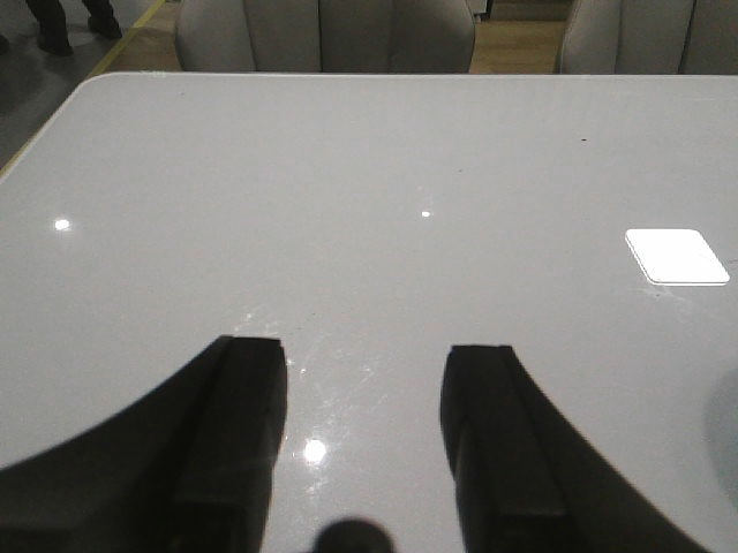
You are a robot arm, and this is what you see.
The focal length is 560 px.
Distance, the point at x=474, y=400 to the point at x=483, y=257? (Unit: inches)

about 16.3 inches

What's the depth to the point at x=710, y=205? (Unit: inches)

about 22.4 inches

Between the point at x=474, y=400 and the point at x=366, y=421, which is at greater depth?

the point at x=366, y=421

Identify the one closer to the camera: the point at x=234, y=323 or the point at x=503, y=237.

the point at x=234, y=323

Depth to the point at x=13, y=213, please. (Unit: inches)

about 21.4 inches

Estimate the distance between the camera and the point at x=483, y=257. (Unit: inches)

about 19.7 inches

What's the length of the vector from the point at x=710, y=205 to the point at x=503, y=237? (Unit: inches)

about 8.8 inches

